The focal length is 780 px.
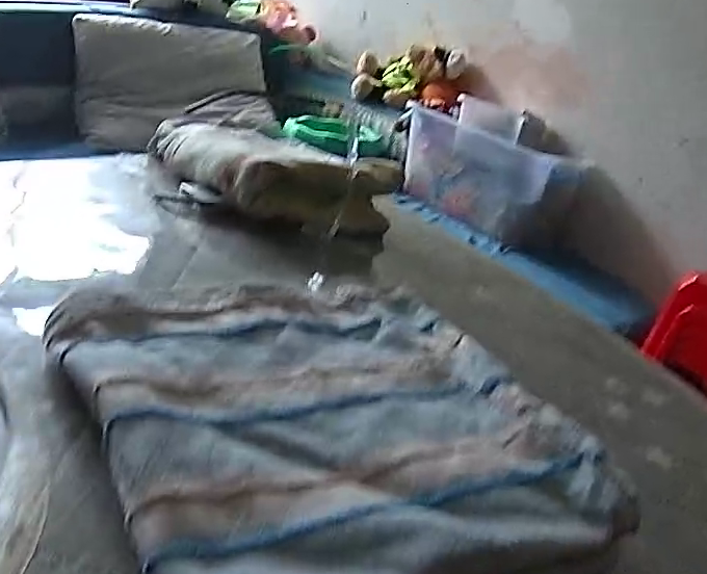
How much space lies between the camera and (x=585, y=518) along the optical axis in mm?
299

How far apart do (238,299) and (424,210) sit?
162.5cm

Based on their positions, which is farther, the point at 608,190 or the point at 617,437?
the point at 608,190

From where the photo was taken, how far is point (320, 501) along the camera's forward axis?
0.271 meters

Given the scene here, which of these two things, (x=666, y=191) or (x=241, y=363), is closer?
(x=241, y=363)

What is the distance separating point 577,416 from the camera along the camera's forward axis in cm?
45.5

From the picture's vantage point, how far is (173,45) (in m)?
2.152

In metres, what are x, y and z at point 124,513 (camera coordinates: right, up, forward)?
(-0.078, -0.076, 0.248)

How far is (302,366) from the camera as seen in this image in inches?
13.91

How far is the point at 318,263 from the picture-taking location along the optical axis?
1.849 ft

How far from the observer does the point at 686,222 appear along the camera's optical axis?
5.913 feet

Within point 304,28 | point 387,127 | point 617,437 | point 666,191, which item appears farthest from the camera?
point 304,28

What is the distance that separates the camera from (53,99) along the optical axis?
6.686 ft

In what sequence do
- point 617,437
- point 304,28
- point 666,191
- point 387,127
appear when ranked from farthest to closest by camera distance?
1. point 304,28
2. point 387,127
3. point 666,191
4. point 617,437

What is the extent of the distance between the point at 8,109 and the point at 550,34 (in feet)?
4.834

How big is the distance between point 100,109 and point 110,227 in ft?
5.451

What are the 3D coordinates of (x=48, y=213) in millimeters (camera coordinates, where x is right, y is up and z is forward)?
(-219, 60, 540)

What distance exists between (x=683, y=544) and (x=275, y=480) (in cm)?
22.8

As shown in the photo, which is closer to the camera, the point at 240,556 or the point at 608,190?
the point at 240,556

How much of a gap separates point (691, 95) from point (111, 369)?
181.8cm

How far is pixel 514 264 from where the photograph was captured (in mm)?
1789

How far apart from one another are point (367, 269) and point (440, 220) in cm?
138.8

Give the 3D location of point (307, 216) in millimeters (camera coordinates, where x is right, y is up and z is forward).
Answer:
(-35, 56, 616)
